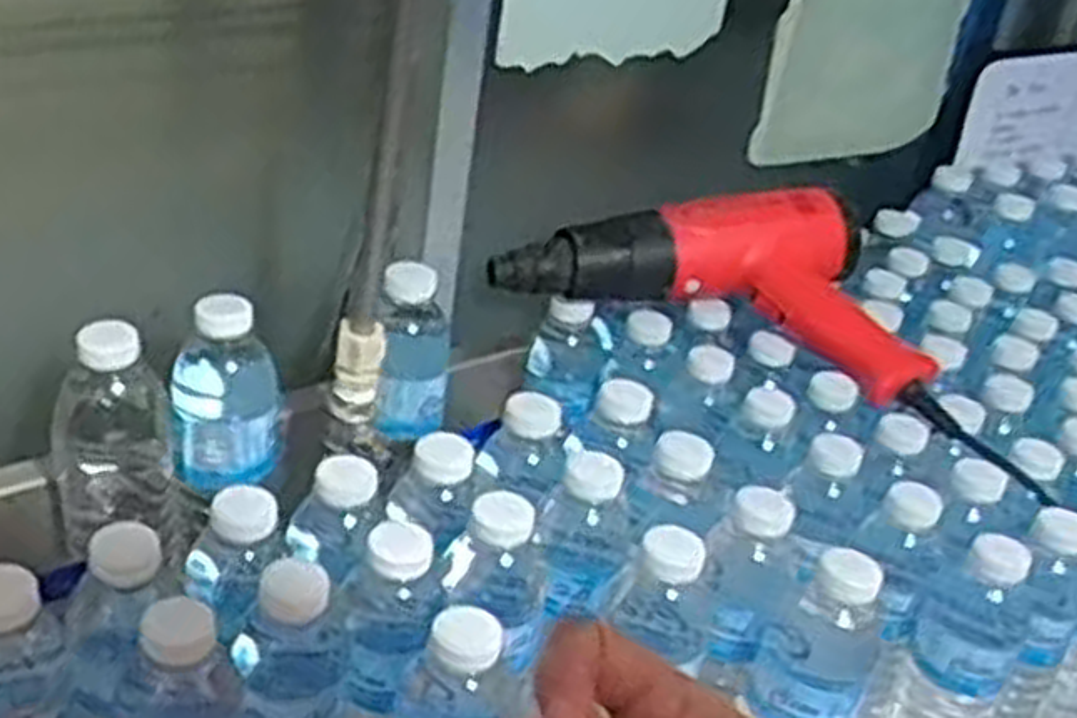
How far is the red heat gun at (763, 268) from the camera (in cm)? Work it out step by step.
Endpoints: (487, 270), (940, 408)
Physical size ~ 33.1 cm
Apparent size = sqrt((940 - 487)**2 + (408 - 270)**2) = 474 px
Focal length ~ 1290 px
Distance = focal length * physical size / apparent size = 1290 * 33.1 / 474 = 90.1 cm
